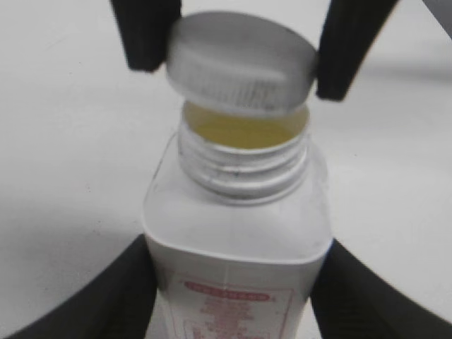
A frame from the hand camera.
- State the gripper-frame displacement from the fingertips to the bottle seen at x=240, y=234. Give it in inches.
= right by 0.1, then up by 0.8, then back by 0.6
